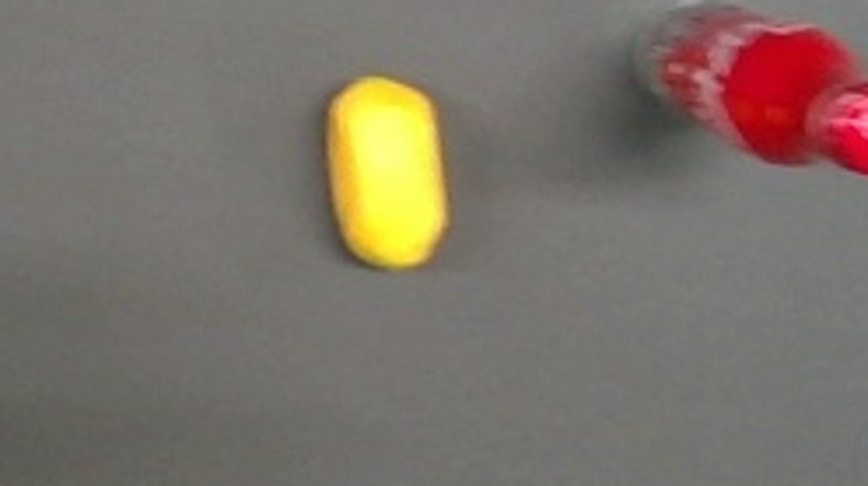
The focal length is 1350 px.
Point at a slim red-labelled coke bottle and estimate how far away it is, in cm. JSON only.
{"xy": [771, 85], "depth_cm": 45.7}
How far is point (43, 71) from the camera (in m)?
0.591
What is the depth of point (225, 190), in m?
0.601
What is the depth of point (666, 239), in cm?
60.6
